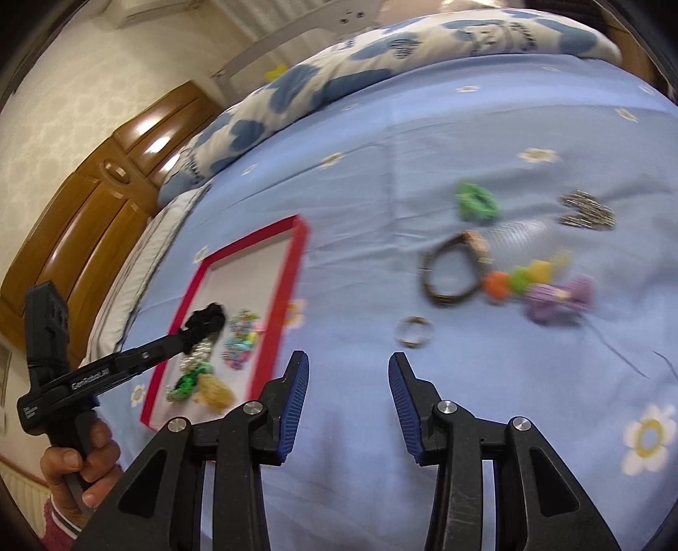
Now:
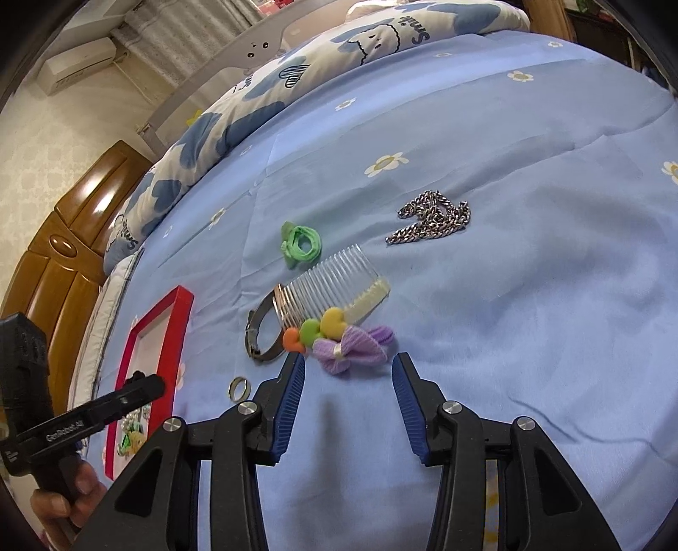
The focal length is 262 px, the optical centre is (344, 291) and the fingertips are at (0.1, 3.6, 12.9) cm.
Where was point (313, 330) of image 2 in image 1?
[521, 276]
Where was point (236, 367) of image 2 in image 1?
[404, 307]
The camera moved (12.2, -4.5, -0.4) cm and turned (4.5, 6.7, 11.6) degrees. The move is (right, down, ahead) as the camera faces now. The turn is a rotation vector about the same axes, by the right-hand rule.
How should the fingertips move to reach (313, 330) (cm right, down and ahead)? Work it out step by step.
Match in image 1: (521, 276)
Lens distortion: too large to triangulate
Depth ≈ 16.6 cm
Right of the camera = (x - centre x) × depth / focal length = (313 - 344) × 16.6 / 262 = -2.0 cm
Down from the camera = (y - centre y) × depth / focal length = (330 - 291) × 16.6 / 262 = 2.5 cm
From the fingertips = (right, down, depth) - fingertips = (-2.0, 2.5, 16.6) - (0.1, 3.6, 12.9) = (-2.1, -1.1, 3.7) cm
Between the fingers? no
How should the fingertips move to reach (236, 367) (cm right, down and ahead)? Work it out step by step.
Match in image 1: (404, 307)
Lens distortion: too large to triangulate
Depth ≈ 21.0 cm
Right of the camera ≈ -9.5 cm
Down from the camera ≈ 6.6 cm
From the fingertips = (right, down, depth) - fingertips = (-9.5, 6.6, 21.0) - (0.1, 3.6, 12.9) = (-9.6, 3.0, 8.1) cm
Between the fingers? no
